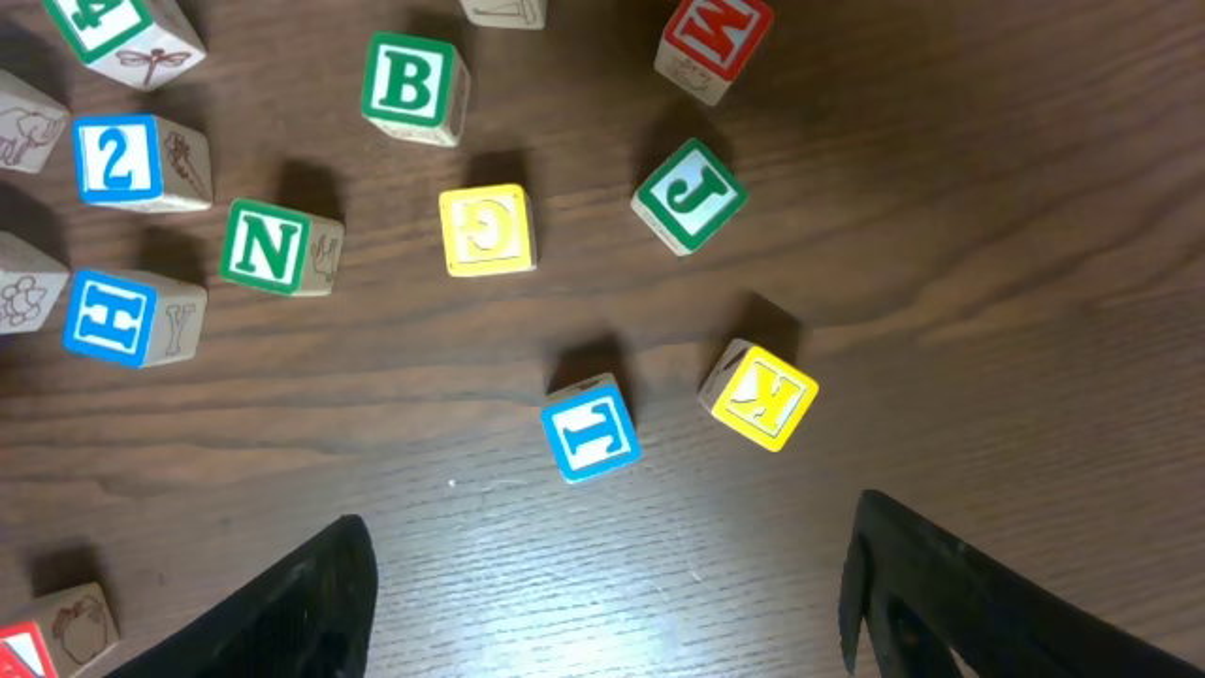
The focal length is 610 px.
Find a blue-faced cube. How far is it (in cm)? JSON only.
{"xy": [588, 420], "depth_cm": 22.2}
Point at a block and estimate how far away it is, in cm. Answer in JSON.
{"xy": [417, 74], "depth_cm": 21.3}
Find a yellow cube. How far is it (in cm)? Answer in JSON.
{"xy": [482, 213], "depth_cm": 21.7}
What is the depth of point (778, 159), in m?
0.246
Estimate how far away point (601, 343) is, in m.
0.251
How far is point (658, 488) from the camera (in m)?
0.257
